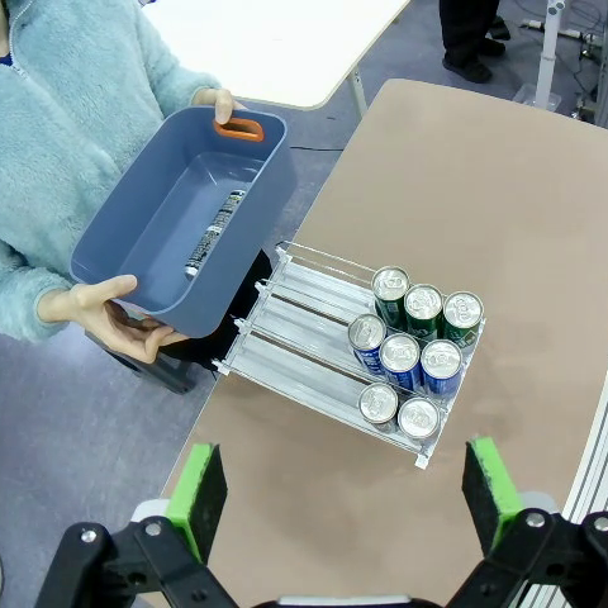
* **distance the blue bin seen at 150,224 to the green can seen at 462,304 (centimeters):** 44.1
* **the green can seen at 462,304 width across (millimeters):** 50
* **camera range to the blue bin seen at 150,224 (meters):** 0.593
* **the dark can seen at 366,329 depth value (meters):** 0.593
